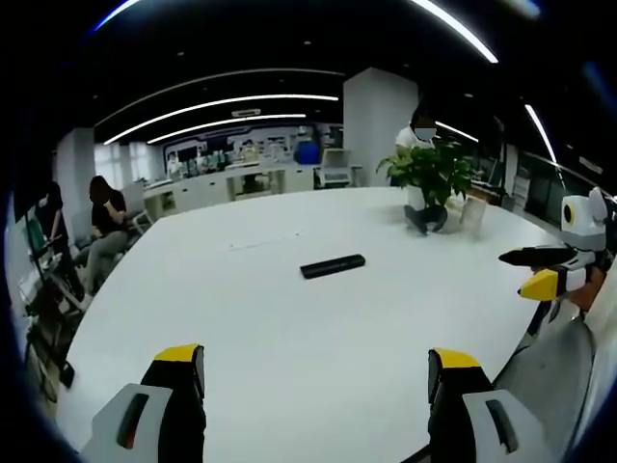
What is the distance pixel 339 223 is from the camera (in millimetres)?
670

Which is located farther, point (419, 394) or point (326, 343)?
point (326, 343)

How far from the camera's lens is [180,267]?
45.2 centimetres

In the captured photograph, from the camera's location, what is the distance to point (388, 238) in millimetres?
560

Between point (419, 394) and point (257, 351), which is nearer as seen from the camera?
point (419, 394)

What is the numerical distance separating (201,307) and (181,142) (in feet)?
16.907

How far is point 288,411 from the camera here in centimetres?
18.0

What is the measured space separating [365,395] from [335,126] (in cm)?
522.0

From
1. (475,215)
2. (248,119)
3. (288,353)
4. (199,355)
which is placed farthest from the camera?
(248,119)

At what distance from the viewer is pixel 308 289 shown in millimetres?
382

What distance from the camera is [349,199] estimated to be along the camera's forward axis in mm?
933

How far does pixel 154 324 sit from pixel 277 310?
254mm

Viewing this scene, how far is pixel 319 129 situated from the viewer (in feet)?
14.464

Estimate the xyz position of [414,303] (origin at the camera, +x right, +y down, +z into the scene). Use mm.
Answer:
(174, 104, 333)

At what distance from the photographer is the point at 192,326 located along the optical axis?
11.38 inches

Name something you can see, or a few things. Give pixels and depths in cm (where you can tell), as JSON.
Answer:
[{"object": "big white table", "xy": [289, 328], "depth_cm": 30.1}, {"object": "black remote control", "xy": [333, 266], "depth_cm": 43.5}, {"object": "potted plant", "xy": [431, 175], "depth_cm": 61.0}, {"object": "seated person", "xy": [106, 227]}]

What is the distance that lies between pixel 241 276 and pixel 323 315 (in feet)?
0.688

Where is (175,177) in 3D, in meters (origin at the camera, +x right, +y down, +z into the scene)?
(-3.157, -1.528, 3.519)
